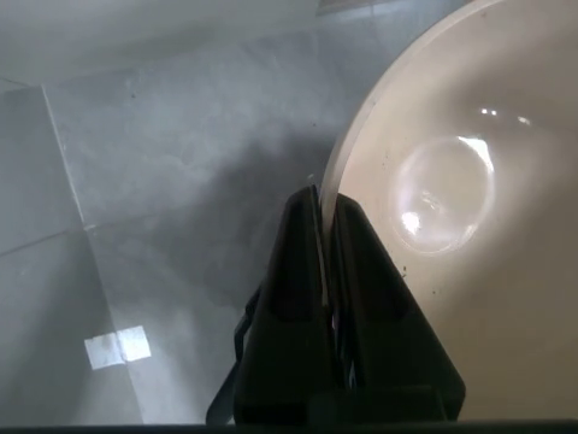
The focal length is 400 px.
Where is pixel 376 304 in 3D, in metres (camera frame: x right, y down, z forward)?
(0.017, 0.017, 0.076)

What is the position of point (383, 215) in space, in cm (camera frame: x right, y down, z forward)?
(3.6, -0.1, 15.0)

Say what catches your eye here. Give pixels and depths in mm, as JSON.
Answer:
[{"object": "bowl", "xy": [512, 217], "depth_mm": 157}]

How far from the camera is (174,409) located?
783 mm

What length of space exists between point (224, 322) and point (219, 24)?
519 mm

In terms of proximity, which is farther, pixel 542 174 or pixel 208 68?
pixel 208 68

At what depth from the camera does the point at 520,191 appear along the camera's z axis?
0.15 m

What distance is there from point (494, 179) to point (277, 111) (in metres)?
0.54

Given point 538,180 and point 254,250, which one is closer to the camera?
point 538,180

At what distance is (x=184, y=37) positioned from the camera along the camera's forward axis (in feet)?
1.52

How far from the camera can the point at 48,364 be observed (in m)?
0.55

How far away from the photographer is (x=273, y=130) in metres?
0.67

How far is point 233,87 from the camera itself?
0.65 meters

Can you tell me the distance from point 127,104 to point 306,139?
30.2 cm

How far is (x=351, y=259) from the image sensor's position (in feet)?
0.28

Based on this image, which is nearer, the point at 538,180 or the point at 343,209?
the point at 343,209

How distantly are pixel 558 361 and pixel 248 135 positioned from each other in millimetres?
585

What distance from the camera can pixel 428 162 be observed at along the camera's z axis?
15.0 centimetres
